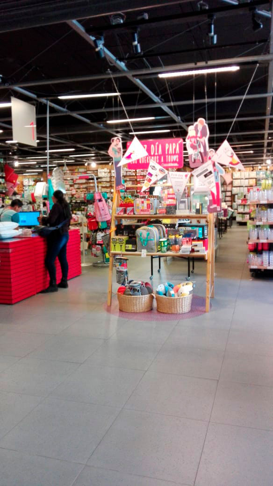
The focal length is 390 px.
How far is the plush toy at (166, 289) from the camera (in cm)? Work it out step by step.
Edge pixels: (156, 292), (174, 292)
True size ≈ 23.5 cm
Apparent size = 174 - 156 = 18 px
Depth = focal length · true size / apparent size = 390 · 23.5 / 18 = 509.2 cm
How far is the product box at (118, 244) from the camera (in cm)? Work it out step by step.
Edge pixels: (110, 244), (125, 244)
True size ≈ 20.4 cm
Apparent size = 125 - 110 = 15 px
Depth = focal length · true size / apparent size = 390 · 20.4 / 15 = 530.4 cm
